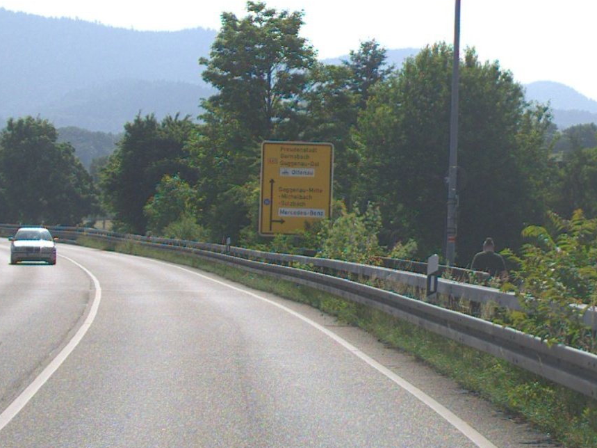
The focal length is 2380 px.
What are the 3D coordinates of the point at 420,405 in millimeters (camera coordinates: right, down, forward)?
(1012, 1507, 19847)

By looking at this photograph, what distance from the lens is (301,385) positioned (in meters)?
22.4

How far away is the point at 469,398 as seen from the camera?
20.9 metres

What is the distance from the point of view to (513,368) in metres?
20.6

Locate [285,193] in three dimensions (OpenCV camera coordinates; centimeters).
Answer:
(-43, -99, 7659)

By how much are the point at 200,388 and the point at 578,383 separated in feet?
17.6

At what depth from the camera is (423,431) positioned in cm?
1740

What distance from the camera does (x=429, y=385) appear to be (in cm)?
2244

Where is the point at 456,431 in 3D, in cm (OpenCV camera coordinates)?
(115, 150, 1735)

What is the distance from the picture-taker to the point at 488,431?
17.4m

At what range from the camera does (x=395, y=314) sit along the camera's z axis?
117 ft

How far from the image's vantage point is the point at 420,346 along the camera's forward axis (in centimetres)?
2911

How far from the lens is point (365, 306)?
37.6 m
